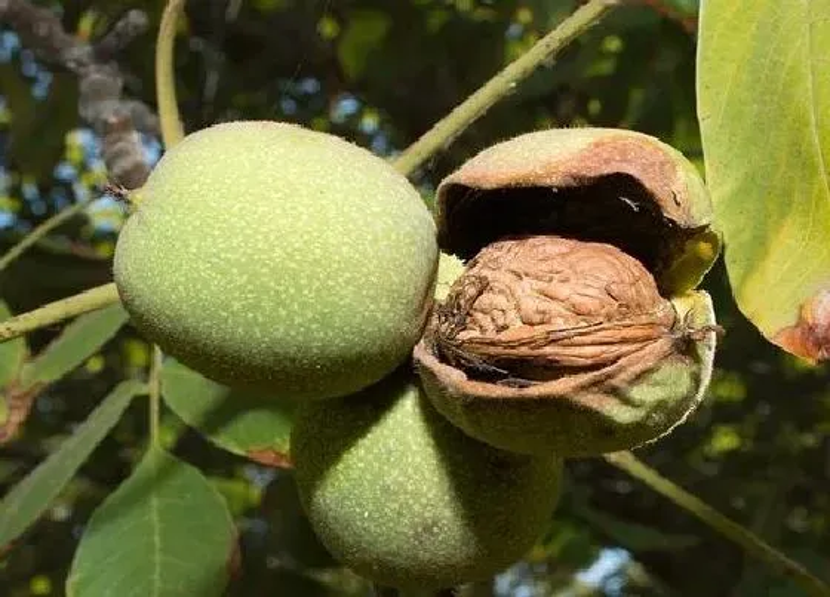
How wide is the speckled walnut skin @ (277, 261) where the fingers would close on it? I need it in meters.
0.048
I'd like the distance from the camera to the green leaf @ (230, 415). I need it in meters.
0.388
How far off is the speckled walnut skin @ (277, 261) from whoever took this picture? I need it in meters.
0.300
